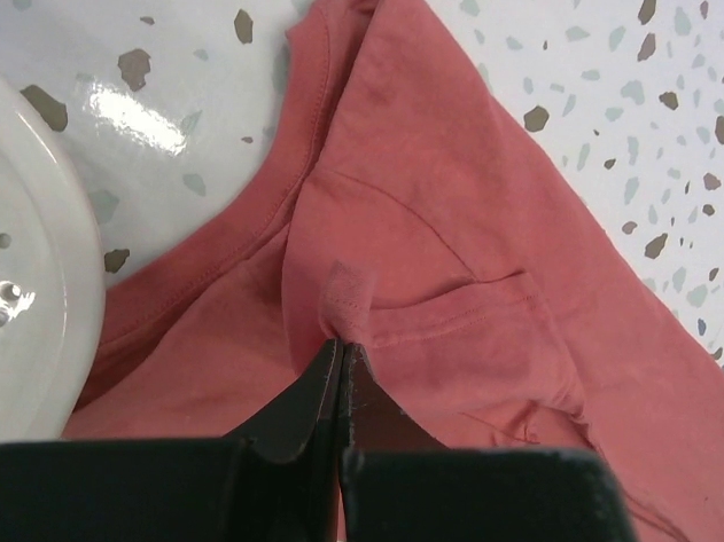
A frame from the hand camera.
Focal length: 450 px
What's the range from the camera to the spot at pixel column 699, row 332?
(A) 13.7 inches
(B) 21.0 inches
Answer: (A) 13.7 inches
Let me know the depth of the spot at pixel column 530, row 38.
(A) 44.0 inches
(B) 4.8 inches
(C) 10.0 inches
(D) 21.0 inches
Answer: (C) 10.0 inches
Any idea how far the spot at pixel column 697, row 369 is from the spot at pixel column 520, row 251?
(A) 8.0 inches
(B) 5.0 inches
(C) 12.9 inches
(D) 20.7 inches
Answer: (A) 8.0 inches
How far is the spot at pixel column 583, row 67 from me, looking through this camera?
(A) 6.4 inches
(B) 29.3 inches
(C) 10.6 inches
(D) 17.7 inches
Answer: (C) 10.6 inches
